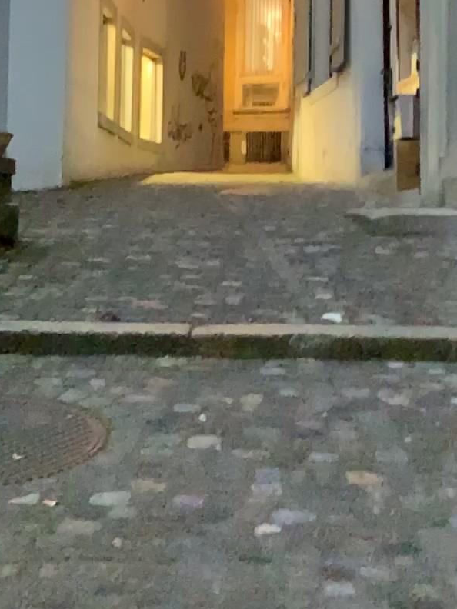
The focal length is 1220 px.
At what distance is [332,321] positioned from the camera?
15.4ft

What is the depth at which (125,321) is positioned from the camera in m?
4.61

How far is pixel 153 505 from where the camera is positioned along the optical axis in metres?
3.12

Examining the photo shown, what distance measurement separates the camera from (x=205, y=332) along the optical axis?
454cm

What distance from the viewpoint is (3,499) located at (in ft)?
10.3
